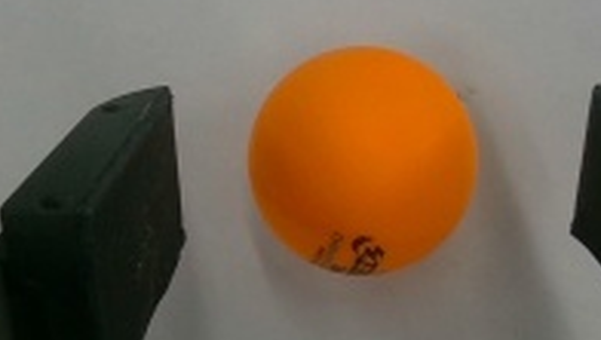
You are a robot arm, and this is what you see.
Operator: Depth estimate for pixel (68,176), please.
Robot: roughly 7.8 centimeters
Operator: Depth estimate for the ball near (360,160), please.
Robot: roughly 10.3 centimeters
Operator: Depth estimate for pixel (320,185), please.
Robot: roughly 10.5 centimeters
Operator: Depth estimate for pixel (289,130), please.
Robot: roughly 10.8 centimeters
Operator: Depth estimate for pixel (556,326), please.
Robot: roughly 12.9 centimeters
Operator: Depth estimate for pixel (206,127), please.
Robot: roughly 14.1 centimeters
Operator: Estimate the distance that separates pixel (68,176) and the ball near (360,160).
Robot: roughly 4.4 centimeters
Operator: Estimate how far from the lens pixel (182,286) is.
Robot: roughly 13.7 centimeters
